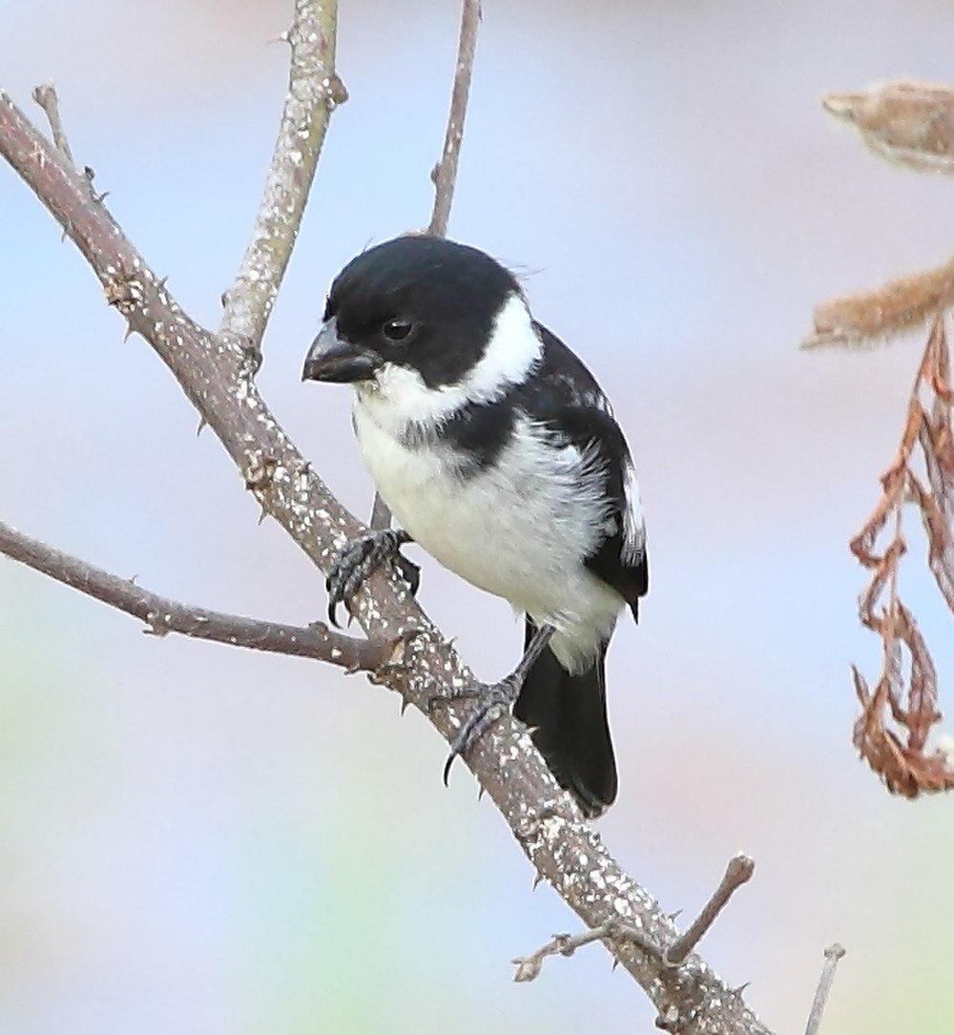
The point at (371, 400) — depth?
Approximately 38.9 centimeters.
The black and white bird at (493, 476) — depth?
Approximately 38.7 centimeters.
The point at (545, 523) — depth?
Approximately 39.6 centimeters.
The point at (415, 676) — depth?
Approximately 31.7 centimeters.
The point at (570, 672) — depth?
Approximately 44.3 centimeters.
Checking: how far is the black and white bird at (493, 476) from the point at (545, 523)?
Approximately 1.4 centimeters.
